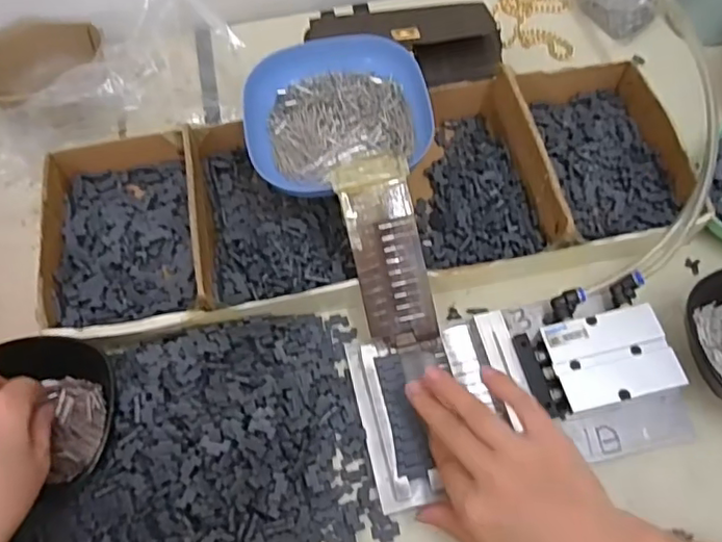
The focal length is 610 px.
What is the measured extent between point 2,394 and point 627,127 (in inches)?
20.17

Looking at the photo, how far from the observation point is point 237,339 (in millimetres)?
438

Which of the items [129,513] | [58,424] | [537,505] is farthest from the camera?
[58,424]

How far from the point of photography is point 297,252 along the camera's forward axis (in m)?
0.483

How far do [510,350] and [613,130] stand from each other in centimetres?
23.7

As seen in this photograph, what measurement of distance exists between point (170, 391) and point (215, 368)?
34mm

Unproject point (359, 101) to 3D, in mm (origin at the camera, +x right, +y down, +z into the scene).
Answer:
(-1, -138, 497)

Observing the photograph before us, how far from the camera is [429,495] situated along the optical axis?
39.8cm

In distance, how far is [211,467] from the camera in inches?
15.44

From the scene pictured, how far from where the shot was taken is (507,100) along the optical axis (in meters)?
0.492

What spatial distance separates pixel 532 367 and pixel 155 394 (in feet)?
0.847

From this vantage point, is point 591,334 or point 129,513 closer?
point 129,513

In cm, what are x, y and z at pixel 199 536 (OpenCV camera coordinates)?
(-10.4, 17.0, 39.1)

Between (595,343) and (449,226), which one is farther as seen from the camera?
(449,226)

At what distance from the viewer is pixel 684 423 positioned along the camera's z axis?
0.424 metres

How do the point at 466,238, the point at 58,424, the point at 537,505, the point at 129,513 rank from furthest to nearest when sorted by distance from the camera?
1. the point at 466,238
2. the point at 58,424
3. the point at 129,513
4. the point at 537,505

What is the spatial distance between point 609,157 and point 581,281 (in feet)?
0.384

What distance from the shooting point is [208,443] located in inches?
15.53

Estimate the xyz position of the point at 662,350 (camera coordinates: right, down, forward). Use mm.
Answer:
(207, 54, 419)

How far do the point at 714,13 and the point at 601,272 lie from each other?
29.0cm

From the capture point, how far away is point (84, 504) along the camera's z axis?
15.39 inches

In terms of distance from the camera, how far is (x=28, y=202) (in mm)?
526

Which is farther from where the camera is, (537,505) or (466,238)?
(466,238)
